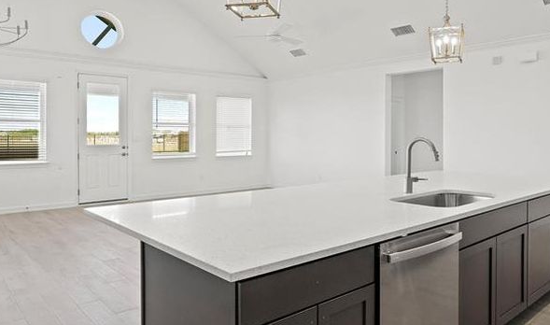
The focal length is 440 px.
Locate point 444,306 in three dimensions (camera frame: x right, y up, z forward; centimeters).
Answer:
(76, -65, 201)

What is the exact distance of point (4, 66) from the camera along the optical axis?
21.9ft

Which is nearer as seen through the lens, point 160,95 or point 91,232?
point 91,232

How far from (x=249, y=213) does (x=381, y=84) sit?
20.4 feet

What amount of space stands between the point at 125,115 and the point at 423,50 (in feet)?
17.1

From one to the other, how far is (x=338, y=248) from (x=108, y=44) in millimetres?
7274

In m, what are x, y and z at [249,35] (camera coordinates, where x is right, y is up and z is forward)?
(-0.45, 2.26, 7.80)

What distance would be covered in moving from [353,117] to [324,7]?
2.27m

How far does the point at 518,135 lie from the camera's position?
19.8ft

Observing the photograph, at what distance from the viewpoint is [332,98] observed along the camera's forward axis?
8659mm

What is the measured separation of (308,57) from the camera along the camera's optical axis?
331 inches

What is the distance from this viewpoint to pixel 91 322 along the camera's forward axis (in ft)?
9.67

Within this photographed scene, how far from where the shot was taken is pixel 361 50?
759 centimetres

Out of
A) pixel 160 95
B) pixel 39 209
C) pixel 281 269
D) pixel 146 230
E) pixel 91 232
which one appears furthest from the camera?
pixel 160 95

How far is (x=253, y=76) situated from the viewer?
31.9ft

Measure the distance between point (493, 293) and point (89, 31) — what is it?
7.29m

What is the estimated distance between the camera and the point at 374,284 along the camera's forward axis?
66.2 inches

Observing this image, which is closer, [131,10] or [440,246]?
[440,246]

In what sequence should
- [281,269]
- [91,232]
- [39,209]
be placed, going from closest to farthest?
[281,269] < [91,232] < [39,209]

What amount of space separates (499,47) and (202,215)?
5.72m

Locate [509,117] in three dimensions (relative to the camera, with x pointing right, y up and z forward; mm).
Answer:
(3280, 640, 6104)

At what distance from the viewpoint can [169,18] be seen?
8179mm

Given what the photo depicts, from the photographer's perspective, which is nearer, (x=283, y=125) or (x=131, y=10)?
(x=131, y=10)
